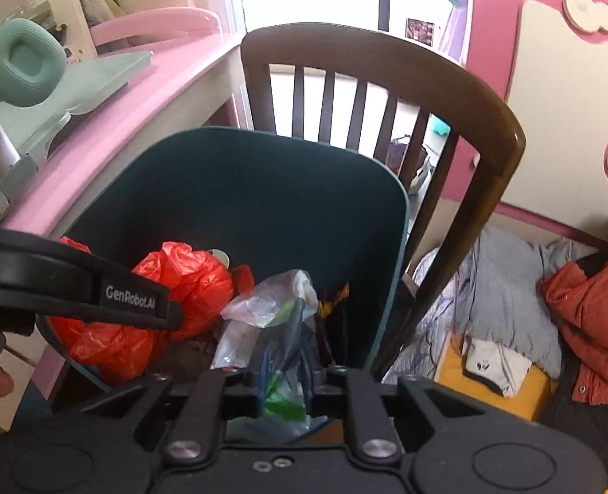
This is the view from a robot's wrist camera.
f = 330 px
Locate a brown wooden chair and estimate the distance from the camera (centimetres). Answer: (380, 77), 38.8cm
Point (186, 86) is how far from the camera? Answer: ~36.6cm.
